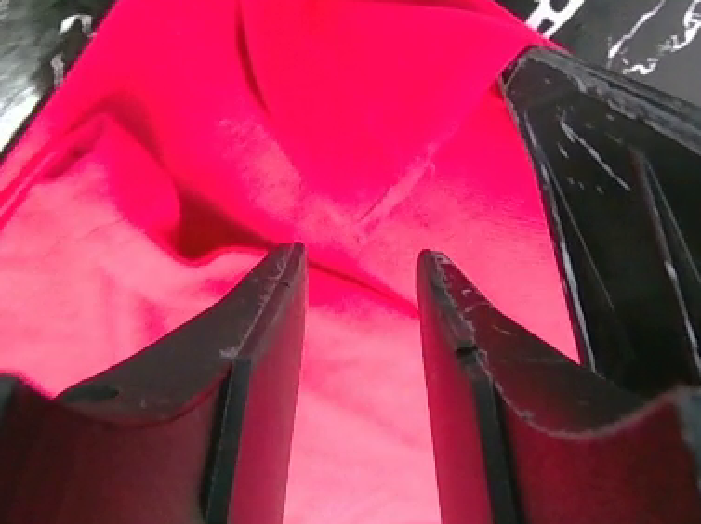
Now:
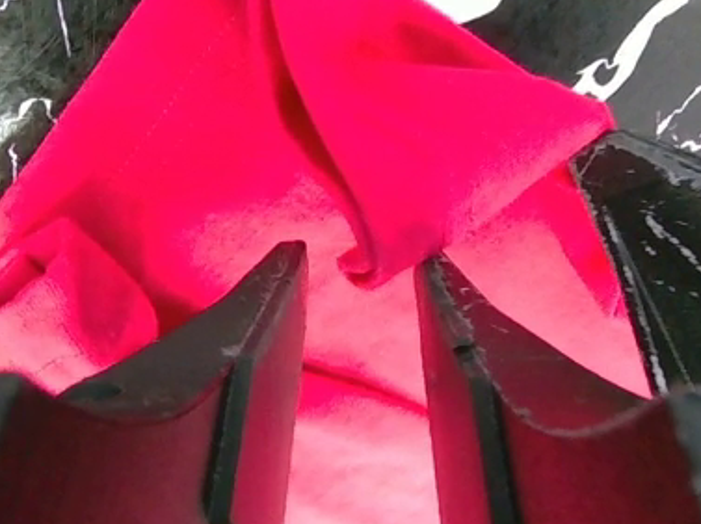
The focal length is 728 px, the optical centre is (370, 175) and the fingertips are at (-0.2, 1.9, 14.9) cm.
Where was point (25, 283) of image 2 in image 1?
[75, 161]
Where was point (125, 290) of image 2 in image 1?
[153, 175]
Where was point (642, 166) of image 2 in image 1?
[556, 76]
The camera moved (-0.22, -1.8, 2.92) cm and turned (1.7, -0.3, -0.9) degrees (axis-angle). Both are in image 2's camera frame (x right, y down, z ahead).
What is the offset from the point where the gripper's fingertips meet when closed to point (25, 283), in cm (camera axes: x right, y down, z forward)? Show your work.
In image 1: (75, 161)
Lens distortion: small
Corrected for the turn = (75, 161) rotated by (-1.7, 0.3, 0.9) degrees = (80, 178)
Parallax in y = 178 - 283 = -105 px
Pixels from centre = 178 - 175 = 3 px
Depth = (focal length * move down - pixels from centre * move ahead) / parallax = (728 * (-1.8) - 3 * 2.92) / (-105) = (-1310.4 - 8.76) / (-105) = -1319.16 / (-105) = 12.6 cm
Right of the camera = (x - centre x) * depth / focal length = (25 - 370) * 12.6 / 728 = -6.0 cm
Down from the camera = (y - centre y) * depth / focal length = (283 - 175) * 12.6 / 728 = 1.9 cm
From the fingertips = (right, down, depth) - fingertips = (-6.0, 1.9, 12.6) - (-0.2, 1.9, 14.9) = (-5.8, 0.0, -2.3) cm
Is that point where the fingertips would close? no
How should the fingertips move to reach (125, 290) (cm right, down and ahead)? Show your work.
In image 1: (153, 175)
Lens distortion: small
Corrected for the turn = (153, 175) rotated by (-1.7, 0.3, 0.9) degrees = (157, 193)
Parallax in y = 193 - 290 = -97 px
Pixels from centre = 193 - 175 = 18 px
Depth = (focal length * move down - pixels from centre * move ahead) / parallax = (728 * (-1.8) - 18 * 2.92) / (-97) = (-1310.4 - 52.56) / (-97) = -1362.96 / (-97) = 14.1 cm
Right of the camera = (x - centre x) * depth / focal length = (125 - 370) * 14.1 / 728 = -4.7 cm
Down from the camera = (y - centre y) * depth / focal length = (290 - 175) * 14.1 / 728 = 2.2 cm
From the fingertips = (right, down, depth) - fingertips = (-4.7, 2.2, 14.1) - (-0.2, 1.9, 14.9) = (-4.5, 0.3, -0.8) cm
Is that point where the fingertips would close? maybe
